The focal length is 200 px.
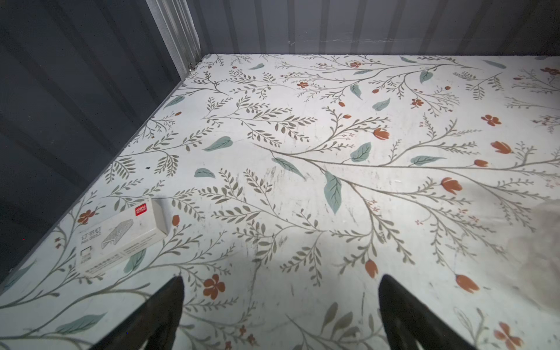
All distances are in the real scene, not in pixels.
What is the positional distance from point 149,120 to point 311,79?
225 millimetres

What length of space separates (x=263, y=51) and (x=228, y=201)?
33.1cm

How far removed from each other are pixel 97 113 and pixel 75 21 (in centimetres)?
9.7

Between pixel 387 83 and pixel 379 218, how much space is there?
0.632 ft

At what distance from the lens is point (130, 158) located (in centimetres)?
21.4

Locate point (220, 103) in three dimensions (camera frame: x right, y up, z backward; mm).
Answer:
(-79, 89, -263)

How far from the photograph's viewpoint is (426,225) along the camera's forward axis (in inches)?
5.78

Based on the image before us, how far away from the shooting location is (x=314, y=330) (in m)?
0.116

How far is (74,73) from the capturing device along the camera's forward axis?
0.234 metres

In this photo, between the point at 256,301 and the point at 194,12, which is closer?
the point at 256,301

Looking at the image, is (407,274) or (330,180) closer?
(407,274)

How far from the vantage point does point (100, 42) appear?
25.8cm

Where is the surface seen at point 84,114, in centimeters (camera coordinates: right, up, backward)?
(-24.8, 7.2, -24.8)

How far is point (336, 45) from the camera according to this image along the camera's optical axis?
35.7 cm

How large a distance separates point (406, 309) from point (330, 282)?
0.061m

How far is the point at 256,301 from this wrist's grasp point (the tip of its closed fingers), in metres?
0.044

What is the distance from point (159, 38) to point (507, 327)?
1.704ft

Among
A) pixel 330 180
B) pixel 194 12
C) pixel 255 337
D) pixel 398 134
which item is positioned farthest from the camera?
pixel 194 12

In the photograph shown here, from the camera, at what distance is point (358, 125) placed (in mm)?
217

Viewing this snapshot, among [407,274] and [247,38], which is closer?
[407,274]

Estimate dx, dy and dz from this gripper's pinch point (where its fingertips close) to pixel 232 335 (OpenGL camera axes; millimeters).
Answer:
(-28, -39, -23)

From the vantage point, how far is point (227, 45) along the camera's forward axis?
1.290 ft

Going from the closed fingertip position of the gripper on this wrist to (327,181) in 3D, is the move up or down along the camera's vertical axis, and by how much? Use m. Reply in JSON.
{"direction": "up", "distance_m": 0.045}

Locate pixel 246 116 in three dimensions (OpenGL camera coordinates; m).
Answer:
(-0.041, 0.067, -0.242)

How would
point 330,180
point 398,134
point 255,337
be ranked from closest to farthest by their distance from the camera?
point 255,337
point 330,180
point 398,134

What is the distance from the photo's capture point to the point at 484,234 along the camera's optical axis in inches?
5.51

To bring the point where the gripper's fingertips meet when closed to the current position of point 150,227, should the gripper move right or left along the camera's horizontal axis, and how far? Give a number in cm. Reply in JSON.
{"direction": "left", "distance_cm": 9.7}
